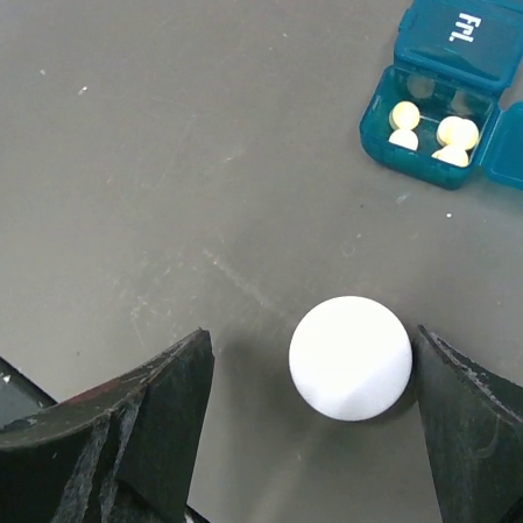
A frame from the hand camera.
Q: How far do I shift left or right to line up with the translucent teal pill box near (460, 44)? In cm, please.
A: The arm's lateral step to align the jaws with the translucent teal pill box is 4.8 cm to the right.
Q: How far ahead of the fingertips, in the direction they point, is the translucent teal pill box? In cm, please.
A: For the fingertips to be even with the translucent teal pill box, the arm must advance 7.1 cm.
